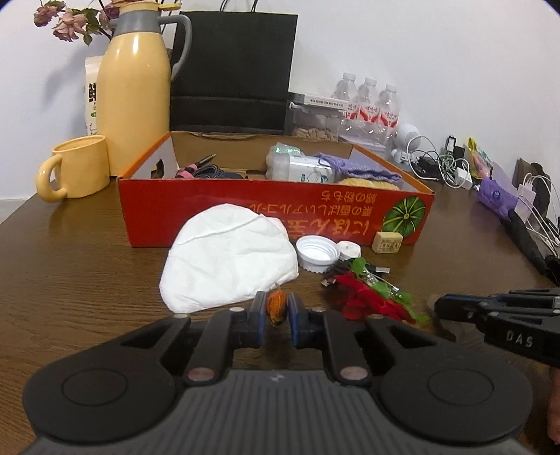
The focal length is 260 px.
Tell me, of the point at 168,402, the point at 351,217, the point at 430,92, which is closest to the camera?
the point at 168,402

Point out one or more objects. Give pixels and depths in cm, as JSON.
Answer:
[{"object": "white cloth", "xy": [228, 259], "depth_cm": 19.6}, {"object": "red box", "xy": [277, 214], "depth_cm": 23.4}, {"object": "white lid", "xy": [317, 252], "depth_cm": 23.2}, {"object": "brown table", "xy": [70, 266], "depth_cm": 18.9}, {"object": "small tan block", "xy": [387, 242], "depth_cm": 26.4}, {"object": "red flower", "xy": [371, 299], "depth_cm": 15.2}]

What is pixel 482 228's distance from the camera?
15.20 inches

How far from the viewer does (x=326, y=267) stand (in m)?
0.229

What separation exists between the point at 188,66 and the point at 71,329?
0.514 m

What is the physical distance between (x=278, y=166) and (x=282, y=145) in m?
0.108

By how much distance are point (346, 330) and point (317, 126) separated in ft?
1.701

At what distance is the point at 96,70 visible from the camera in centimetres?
34.1

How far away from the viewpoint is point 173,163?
0.378 m

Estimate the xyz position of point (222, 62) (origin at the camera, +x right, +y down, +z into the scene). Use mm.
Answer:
(-114, -350, 443)

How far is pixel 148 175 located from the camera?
0.866 ft

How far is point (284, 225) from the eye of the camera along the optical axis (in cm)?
24.3

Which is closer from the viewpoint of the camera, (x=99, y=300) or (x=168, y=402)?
(x=168, y=402)

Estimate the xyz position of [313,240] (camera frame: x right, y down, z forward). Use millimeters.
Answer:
(33, 7, 245)

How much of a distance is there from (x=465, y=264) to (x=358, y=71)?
0.555m

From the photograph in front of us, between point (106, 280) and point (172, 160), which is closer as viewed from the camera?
point (106, 280)

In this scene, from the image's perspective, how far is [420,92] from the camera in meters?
0.609

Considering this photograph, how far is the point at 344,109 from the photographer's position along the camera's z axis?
0.478 metres
